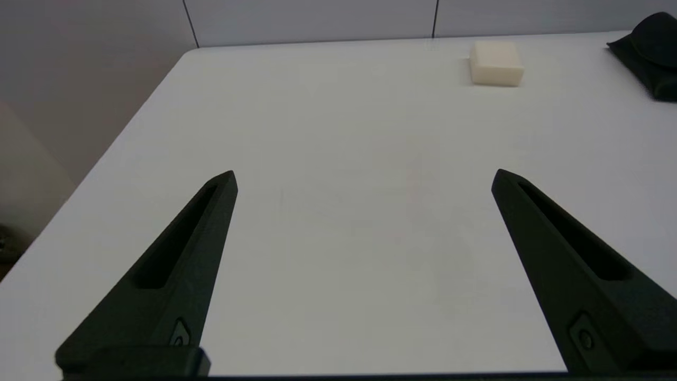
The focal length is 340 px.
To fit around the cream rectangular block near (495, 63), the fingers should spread 6.4 cm.
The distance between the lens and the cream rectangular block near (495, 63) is 43.7 cm.
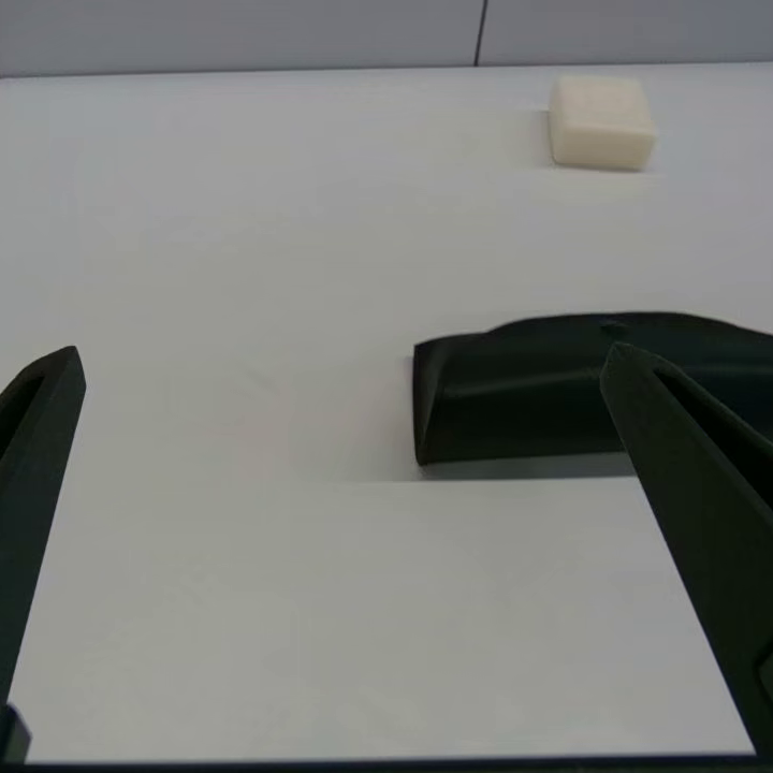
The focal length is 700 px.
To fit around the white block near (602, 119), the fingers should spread 6.5 cm.
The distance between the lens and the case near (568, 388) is 27.3 cm.
